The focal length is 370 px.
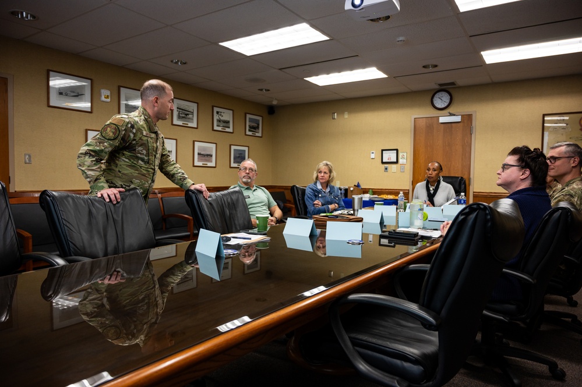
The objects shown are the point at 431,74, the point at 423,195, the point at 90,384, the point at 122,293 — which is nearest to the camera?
the point at 90,384

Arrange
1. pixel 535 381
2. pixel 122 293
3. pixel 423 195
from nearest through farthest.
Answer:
pixel 122 293
pixel 535 381
pixel 423 195

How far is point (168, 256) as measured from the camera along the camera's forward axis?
5.24 feet

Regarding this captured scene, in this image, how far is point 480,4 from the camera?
3.38 m

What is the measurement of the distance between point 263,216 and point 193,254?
71 centimetres

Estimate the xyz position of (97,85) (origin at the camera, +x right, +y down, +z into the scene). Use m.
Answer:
(-2.70, -1.50, 5.13)

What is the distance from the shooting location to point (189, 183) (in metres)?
2.70

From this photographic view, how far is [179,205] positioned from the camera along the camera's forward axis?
5.19 m

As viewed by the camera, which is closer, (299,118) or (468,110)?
(468,110)

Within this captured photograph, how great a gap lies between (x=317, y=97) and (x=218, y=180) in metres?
2.58

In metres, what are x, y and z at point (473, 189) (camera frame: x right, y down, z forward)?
(3.16, -0.07, 6.39)

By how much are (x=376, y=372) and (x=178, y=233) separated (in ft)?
12.1

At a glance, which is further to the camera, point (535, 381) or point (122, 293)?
point (535, 381)

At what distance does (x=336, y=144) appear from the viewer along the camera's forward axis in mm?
7699

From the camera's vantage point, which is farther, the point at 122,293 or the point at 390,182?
the point at 390,182

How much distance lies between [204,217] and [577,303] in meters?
3.41

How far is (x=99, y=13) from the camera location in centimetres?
359

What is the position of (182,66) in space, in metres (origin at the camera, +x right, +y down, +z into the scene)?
(-1.56, -1.83, 5.28)

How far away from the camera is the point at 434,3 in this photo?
3352mm

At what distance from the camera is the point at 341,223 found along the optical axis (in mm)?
2078

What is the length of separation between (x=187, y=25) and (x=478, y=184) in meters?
5.23

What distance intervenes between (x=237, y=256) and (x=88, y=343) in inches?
34.9

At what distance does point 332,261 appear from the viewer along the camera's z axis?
4.90 feet
